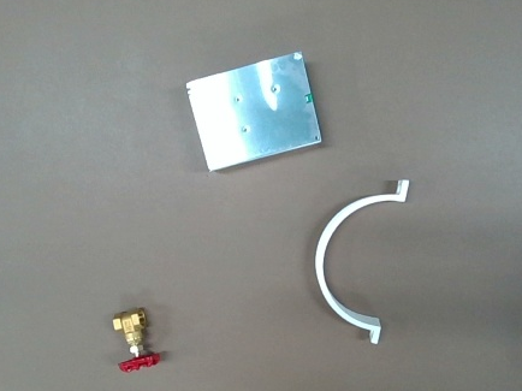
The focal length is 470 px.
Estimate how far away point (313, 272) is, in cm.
58.3
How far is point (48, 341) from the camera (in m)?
0.612
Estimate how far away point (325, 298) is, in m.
0.588
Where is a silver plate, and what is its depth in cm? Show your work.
Location: (256, 111)
Opposite edges: (197, 127), (313, 96)
Size in the image = √((313 − 197)² + (127 − 96)²) = 120 px
True size ≈ 13.2 cm
Distance = focal length × true size / size in the image = 470 × 13.2 / 120 = 51.7 cm
